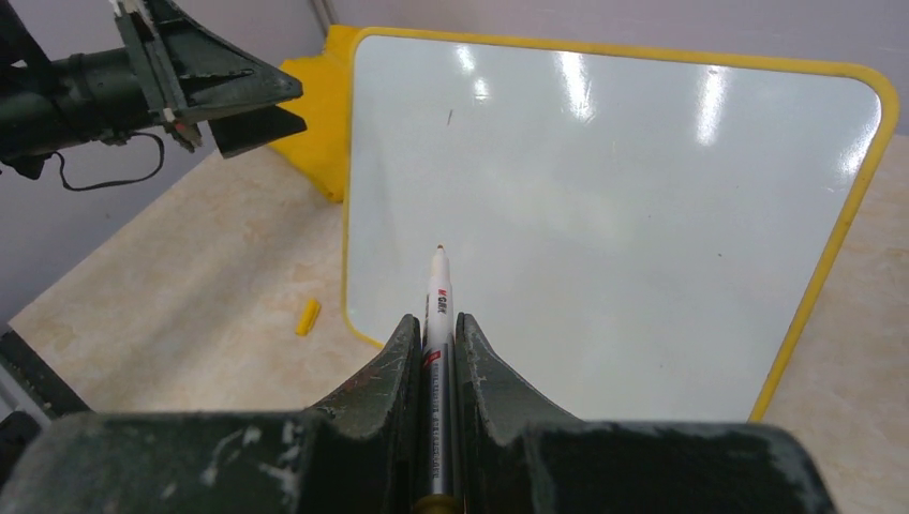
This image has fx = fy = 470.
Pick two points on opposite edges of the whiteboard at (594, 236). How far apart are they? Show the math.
Physical size ~ 34.0 cm
Endpoints: (347, 214), (819, 256)
Size in the image = sqrt((819 - 347)**2 + (256 - 214)**2) = 474 px
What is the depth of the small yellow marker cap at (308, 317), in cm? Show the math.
Physical size ~ 4.0 cm
Endpoints: (300, 335), (316, 301)
Size in the image = sqrt((316 - 300)**2 + (335 - 301)**2) = 38 px
Depth = focal length * physical size / size in the image = 470 * 4.0 / 38 = 49.5 cm
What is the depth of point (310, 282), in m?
0.54
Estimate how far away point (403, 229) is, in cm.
39.2
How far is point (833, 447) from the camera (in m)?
0.35
